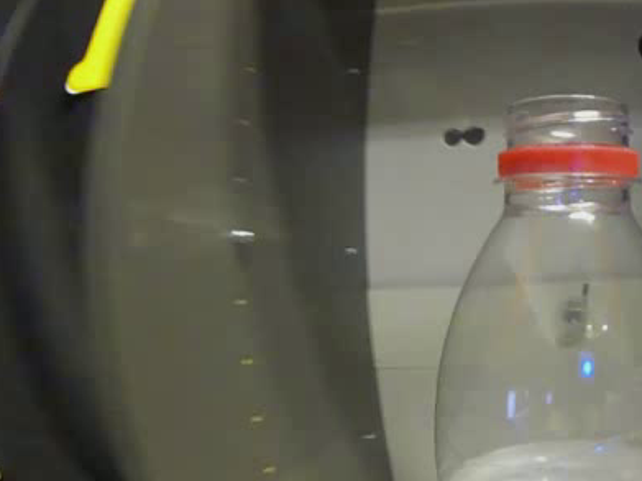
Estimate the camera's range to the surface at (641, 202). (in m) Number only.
0.371

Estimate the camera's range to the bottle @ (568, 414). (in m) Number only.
0.085

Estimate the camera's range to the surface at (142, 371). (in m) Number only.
0.181

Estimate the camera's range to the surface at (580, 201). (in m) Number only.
0.093

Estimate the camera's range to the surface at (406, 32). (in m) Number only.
0.467

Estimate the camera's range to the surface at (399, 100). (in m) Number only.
0.458

